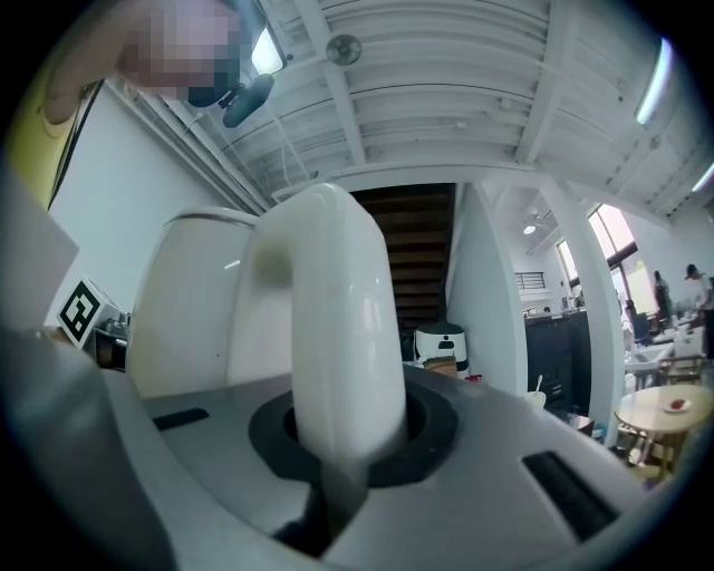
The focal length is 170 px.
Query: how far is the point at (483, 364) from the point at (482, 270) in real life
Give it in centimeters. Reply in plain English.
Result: The Euclidean distance from the point at (482, 270) to the point at (483, 364) measures 90.3 cm.
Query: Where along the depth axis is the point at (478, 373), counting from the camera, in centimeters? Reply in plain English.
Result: The depth of the point at (478, 373) is 138.1 cm.
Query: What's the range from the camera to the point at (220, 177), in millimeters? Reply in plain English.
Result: From where the picture was taken, the point at (220, 177) is about 1372 mm away.
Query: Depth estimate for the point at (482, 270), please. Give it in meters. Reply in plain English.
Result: The depth of the point at (482, 270) is 1.416 m.
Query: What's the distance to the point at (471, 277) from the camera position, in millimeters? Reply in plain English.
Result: The point at (471, 277) lies at roughly 1679 mm from the camera.
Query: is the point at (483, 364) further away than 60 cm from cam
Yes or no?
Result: yes
